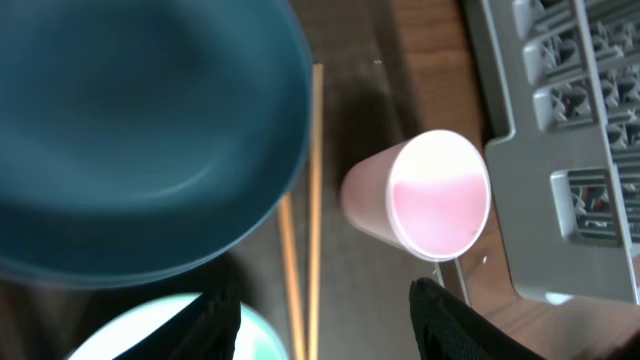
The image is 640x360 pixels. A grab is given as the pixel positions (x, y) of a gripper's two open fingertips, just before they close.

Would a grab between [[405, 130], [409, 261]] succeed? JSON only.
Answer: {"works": true}

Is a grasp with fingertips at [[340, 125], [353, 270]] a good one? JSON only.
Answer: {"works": false, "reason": "slips"}

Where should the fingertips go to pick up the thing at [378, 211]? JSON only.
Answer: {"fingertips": [[407, 129], [409, 263]]}

